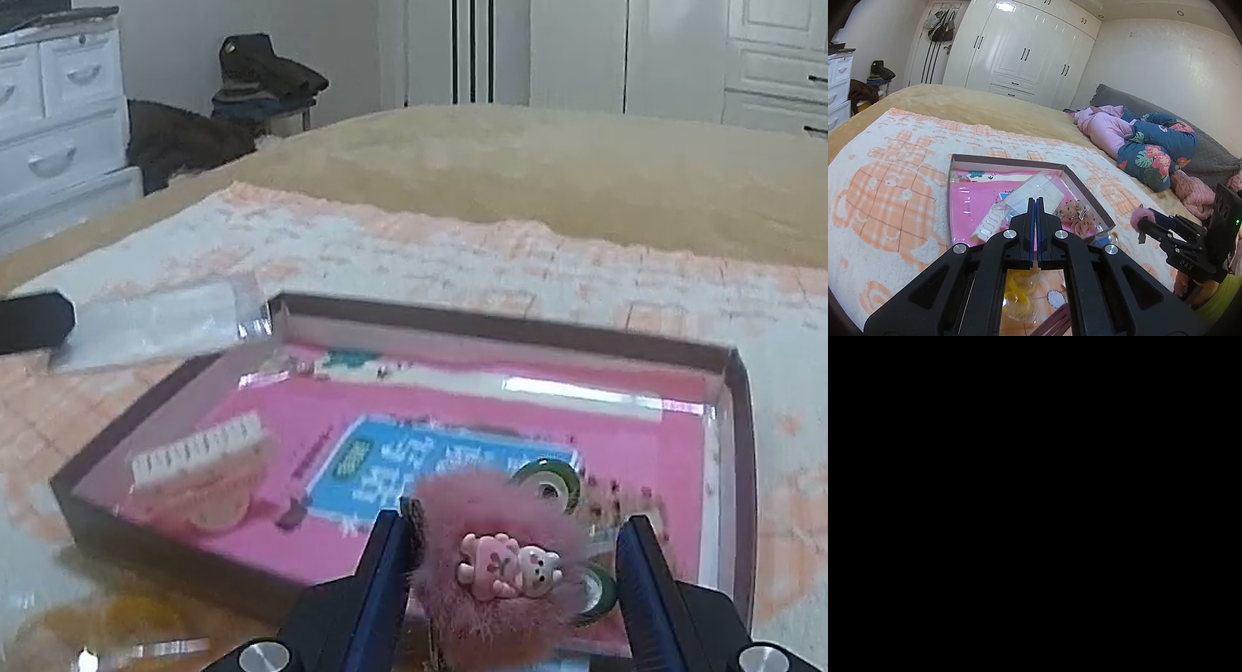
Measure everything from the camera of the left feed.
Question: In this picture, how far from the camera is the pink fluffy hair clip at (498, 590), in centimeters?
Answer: 10.0

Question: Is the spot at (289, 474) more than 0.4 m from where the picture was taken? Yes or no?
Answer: No

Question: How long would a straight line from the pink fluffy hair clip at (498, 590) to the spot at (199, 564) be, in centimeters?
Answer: 18.1

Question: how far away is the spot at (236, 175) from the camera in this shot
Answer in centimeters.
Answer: 101.3

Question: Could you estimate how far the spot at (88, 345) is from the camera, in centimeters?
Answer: 20.8

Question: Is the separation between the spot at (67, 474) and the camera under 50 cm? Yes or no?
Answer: Yes

